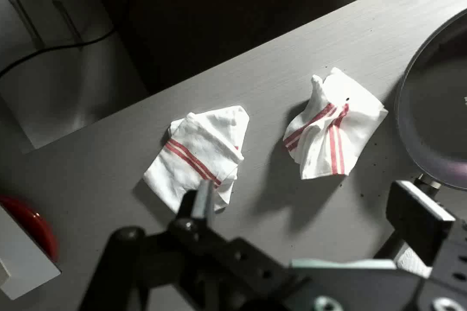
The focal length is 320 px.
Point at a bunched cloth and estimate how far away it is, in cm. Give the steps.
Pixel: (332, 131)
Endpoints: (300, 173), (357, 82)
Size in the image = √((357 - 300)² + (173 - 82)²) = 107 px
True size ≈ 19.2 cm
Distance from the camera = focal length · true size / size in the image = 320 · 19.2 / 107 = 57.4 cm
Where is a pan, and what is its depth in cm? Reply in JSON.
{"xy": [454, 107], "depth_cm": 55.1}
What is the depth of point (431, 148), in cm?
57.6
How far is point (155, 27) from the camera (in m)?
1.50
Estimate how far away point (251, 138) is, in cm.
63.1
